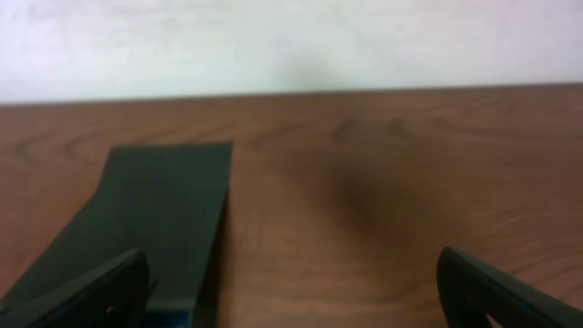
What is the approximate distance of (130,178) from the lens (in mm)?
447

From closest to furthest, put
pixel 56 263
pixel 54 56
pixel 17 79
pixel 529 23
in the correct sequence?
pixel 56 263 < pixel 529 23 < pixel 54 56 < pixel 17 79

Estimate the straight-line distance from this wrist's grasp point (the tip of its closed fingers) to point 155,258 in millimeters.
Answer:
283

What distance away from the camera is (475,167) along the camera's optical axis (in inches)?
16.92

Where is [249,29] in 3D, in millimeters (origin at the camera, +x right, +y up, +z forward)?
(-61, 203, 450)

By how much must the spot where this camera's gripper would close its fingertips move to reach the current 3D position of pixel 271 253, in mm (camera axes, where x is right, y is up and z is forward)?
(-22, -83, 287)

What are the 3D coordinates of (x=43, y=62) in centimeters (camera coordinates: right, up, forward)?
(-41.0, 16.8, 48.9)

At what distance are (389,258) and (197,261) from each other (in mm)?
233

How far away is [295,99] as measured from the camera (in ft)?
1.682

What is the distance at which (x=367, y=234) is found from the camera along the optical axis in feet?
1.274

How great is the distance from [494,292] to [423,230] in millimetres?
349

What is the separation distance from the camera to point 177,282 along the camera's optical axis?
0.298m

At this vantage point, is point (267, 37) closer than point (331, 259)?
No

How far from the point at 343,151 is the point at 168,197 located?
0.869ft

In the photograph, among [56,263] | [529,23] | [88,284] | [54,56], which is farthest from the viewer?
[54,56]

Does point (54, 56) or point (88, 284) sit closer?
point (88, 284)

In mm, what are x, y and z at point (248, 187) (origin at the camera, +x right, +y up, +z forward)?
(-59, -36, 432)

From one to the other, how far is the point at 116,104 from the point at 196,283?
0.392 meters

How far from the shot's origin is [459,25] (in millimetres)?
451

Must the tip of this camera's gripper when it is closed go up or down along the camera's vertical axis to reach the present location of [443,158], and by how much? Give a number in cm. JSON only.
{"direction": "up", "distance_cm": 4.2}

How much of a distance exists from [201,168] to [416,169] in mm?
320

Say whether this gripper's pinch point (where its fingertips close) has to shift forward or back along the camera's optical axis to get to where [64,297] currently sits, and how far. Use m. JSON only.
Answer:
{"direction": "back", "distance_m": 0.029}

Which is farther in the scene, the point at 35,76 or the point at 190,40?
the point at 35,76

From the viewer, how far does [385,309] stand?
1.127 ft

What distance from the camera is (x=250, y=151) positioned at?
463 mm

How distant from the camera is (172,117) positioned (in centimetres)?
50.7

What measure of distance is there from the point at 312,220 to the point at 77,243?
0.291m
